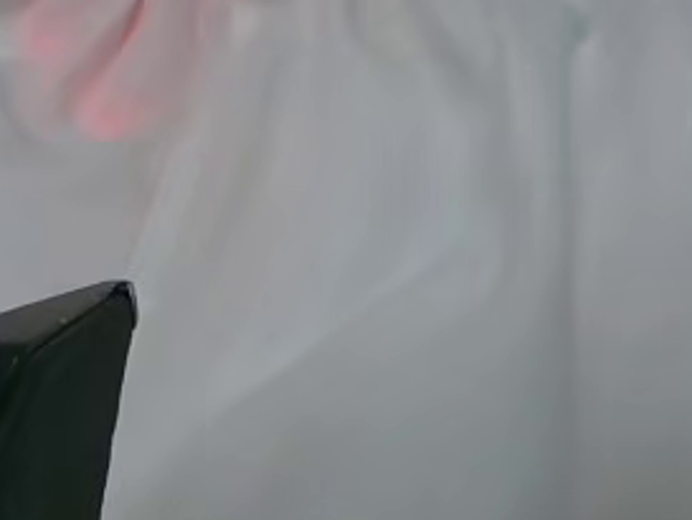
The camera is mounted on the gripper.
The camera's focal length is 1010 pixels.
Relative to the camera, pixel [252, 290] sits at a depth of 19.1 cm.
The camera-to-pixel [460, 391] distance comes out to 17.2 cm.
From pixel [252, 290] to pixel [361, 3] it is 8.4 cm.
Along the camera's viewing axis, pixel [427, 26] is 23.0 cm out.
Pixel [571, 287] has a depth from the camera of 18.4 cm.
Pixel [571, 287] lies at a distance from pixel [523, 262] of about 1.0 cm.
